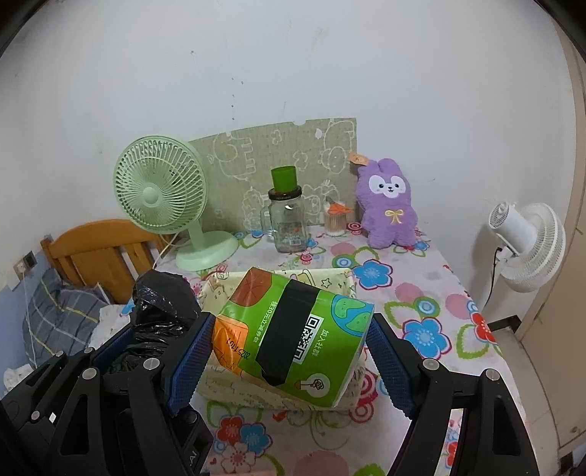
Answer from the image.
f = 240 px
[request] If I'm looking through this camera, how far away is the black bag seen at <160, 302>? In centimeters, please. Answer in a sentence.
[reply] Seen from the camera, the black bag seen at <160, 302> lies at a depth of 12.3 cm.
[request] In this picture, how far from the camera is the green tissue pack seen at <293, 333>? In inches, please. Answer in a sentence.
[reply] The green tissue pack seen at <293, 333> sits 3.9 in from the camera.
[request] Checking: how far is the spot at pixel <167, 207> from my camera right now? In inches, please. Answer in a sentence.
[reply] Along the camera's viewing axis, the spot at pixel <167, 207> is 15.9 in out.
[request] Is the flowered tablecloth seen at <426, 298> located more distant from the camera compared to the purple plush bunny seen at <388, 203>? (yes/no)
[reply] no
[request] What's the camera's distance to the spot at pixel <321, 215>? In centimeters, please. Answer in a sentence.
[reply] From the viewpoint of this photo, the spot at pixel <321, 215> is 64.5 cm away.
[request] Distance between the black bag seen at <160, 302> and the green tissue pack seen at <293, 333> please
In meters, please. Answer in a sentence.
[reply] In the real scene, the black bag seen at <160, 302> and the green tissue pack seen at <293, 333> are separated by 0.085 m, point to point.
